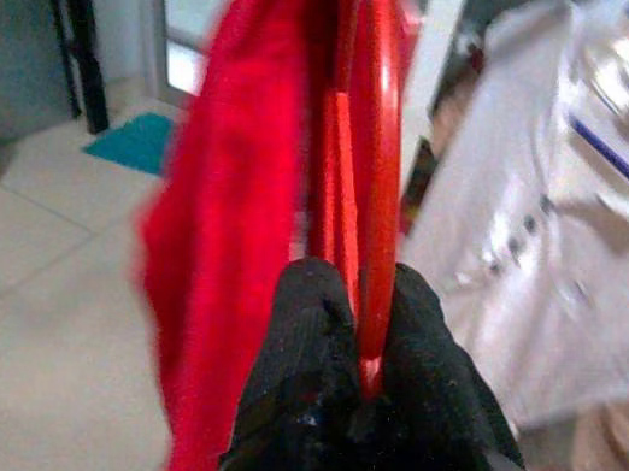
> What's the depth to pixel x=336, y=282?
77 mm
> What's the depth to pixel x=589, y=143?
346 mm
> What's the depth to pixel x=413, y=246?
567 mm
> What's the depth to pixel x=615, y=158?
325 mm
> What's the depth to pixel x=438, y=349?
67 mm
